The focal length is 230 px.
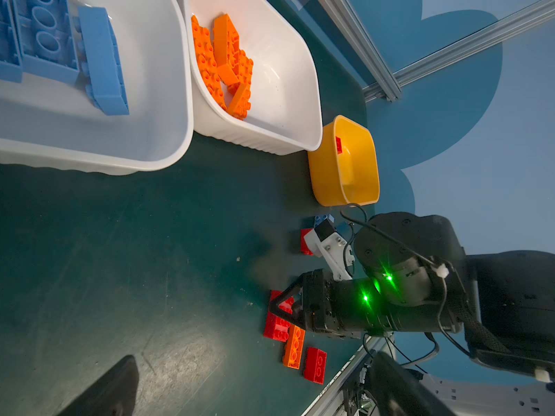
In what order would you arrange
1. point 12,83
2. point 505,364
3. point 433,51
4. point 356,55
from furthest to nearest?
point 433,51
point 356,55
point 505,364
point 12,83

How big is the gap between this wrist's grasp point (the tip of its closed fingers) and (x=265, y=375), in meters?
0.28

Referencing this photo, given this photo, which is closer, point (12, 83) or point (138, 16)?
point (12, 83)

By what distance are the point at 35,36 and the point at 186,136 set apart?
0.11m

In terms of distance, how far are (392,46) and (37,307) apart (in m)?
0.88

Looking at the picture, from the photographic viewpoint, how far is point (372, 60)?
2.187 ft

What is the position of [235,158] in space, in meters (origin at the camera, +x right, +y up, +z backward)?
(-0.059, 0.061, -0.316)

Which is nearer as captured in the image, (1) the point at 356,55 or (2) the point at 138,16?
(2) the point at 138,16

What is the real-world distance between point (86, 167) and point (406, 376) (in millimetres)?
226

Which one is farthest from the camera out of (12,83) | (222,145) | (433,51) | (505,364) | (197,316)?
(433,51)

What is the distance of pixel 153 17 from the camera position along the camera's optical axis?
0.20 m

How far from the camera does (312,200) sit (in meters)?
0.47

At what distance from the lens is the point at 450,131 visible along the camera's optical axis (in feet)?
2.39

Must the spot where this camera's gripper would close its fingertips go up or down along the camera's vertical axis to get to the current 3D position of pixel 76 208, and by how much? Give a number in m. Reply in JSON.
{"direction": "up", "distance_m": 0.055}

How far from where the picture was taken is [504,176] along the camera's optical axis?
664 mm

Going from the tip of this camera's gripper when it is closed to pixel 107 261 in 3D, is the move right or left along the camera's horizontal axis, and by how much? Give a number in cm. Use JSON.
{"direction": "left", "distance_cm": 13.7}

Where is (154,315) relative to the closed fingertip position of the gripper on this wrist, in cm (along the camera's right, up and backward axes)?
(-11.0, -4.2, -11.7)

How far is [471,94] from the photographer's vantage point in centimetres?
70.6

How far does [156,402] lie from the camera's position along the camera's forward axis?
200 mm

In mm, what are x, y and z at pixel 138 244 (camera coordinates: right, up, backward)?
(-131, -33, -206)

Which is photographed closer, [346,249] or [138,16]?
[138,16]

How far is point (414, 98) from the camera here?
2.564 ft

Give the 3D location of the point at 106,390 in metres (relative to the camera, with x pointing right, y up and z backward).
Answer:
(-0.053, -0.053, -0.064)

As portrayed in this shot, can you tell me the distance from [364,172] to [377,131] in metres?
0.28

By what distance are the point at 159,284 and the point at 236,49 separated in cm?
28.7

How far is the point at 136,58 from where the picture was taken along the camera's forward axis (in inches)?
8.59

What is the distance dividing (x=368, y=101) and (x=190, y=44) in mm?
777
